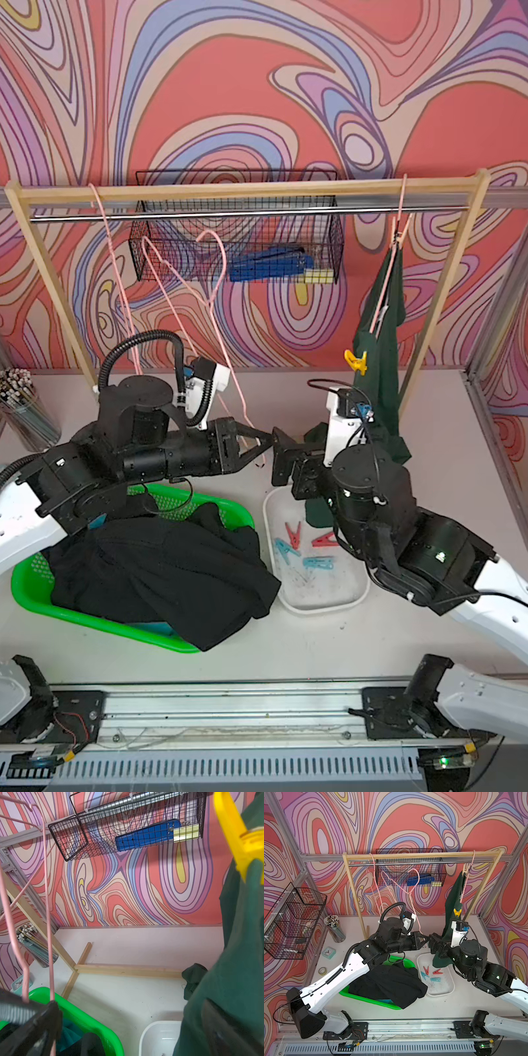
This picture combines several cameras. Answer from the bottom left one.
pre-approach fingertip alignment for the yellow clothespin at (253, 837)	right 5.2 cm, up 9.1 cm
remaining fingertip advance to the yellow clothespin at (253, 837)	1.7 cm
